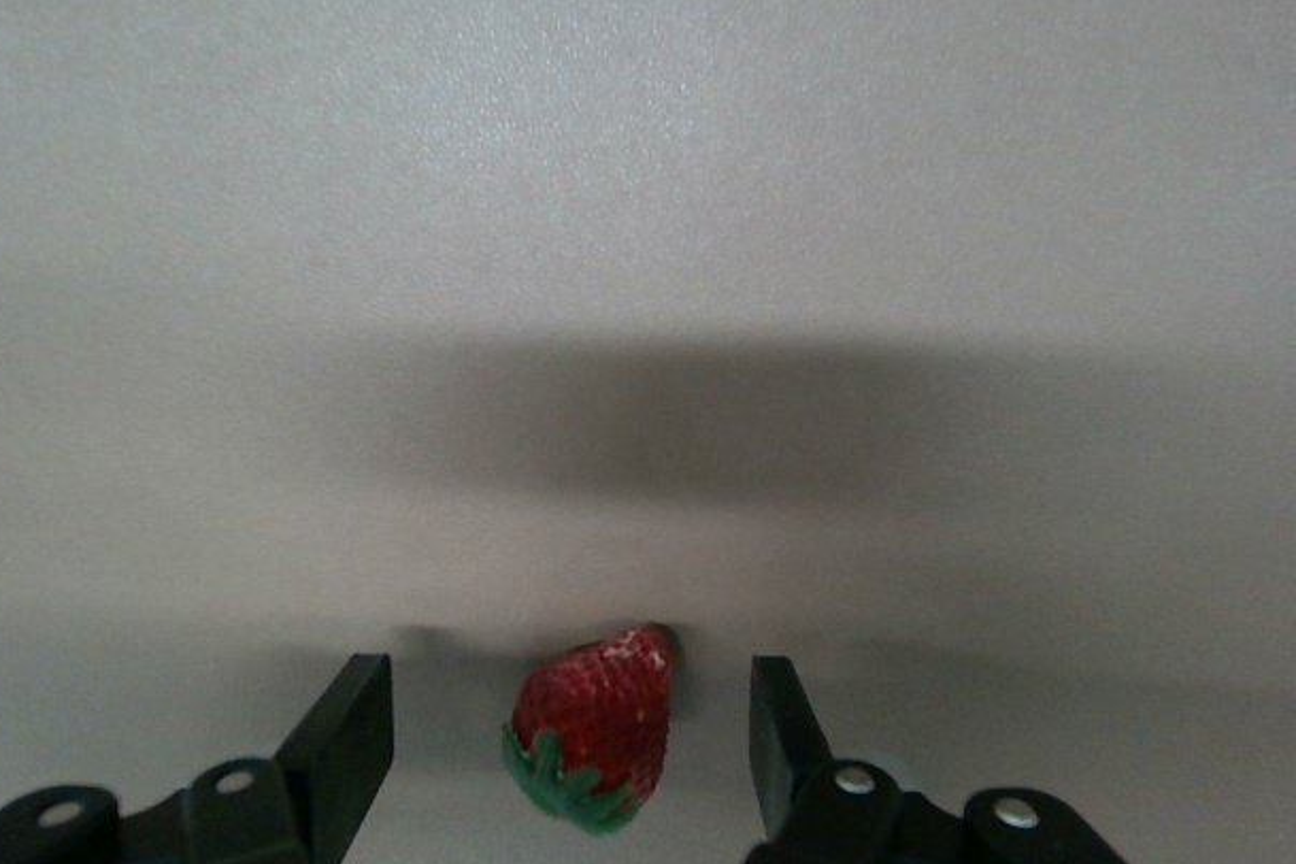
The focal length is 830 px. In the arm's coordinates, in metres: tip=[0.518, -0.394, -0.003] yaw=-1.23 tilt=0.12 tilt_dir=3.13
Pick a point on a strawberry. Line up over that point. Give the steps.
Strawberry: pixel (584, 743)
Where the gripper would land: (569, 691)
Offset right in the picture ≈ 0.004 m
Offset up in the picture ≈ 0.004 m
Picture right, in the arm's axes = (cos(yaw), sin(yaw)) = (cos(-1.23), sin(-1.23)) = (0.334, -0.942)
Picture up, in the arm's axes = (-sin(yaw), cos(yaw)) = (0.942, 0.334)
Move = offset right · picture right + offset up · picture up = 0.004 · (0.334, -0.942) + 0.004 · (0.942, 0.334) = (0.005, -0.002) m
New position = tip + move = (0.518, -0.394) + (0.005, -0.002) = (0.523, -0.396) m
Length of the move = √(0.005² + (-0.002)²) = 0.005 m
Lined up before moving (within 0.02 m)? 0.005 < 0.02, so yes
